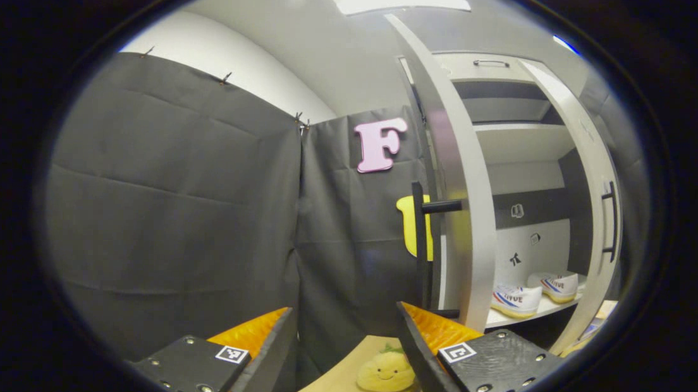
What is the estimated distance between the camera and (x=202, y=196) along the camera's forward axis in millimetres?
666

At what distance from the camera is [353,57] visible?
201.4 centimetres

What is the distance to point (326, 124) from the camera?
1.32 m

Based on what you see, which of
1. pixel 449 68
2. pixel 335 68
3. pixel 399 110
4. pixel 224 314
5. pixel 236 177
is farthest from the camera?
pixel 335 68

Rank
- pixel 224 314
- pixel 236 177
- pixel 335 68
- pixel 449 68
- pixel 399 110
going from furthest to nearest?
pixel 335 68 → pixel 399 110 → pixel 236 177 → pixel 224 314 → pixel 449 68

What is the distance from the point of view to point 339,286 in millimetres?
953

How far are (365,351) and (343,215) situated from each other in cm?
79.7

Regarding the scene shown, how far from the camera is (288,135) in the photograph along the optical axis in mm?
1254

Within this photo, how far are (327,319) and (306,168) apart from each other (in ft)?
3.41

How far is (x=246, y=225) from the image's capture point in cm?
82.8

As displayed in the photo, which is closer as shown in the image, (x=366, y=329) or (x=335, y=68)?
(x=366, y=329)

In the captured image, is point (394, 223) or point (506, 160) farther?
point (394, 223)

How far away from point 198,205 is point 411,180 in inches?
38.98

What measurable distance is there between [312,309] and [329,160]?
39.61 inches

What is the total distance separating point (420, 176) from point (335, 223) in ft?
1.73

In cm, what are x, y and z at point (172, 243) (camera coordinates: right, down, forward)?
(-63.6, 18.4, 50.1)

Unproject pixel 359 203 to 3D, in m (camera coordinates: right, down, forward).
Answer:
(0.055, 0.045, 1.056)

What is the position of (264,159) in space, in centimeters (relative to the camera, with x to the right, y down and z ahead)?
(-45.7, -23.2, 102.0)

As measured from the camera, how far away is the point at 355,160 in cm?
114.6

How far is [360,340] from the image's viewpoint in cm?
86.2

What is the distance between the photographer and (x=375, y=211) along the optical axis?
101.3cm

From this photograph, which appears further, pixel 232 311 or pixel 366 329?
pixel 366 329

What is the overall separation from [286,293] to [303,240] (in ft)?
1.14
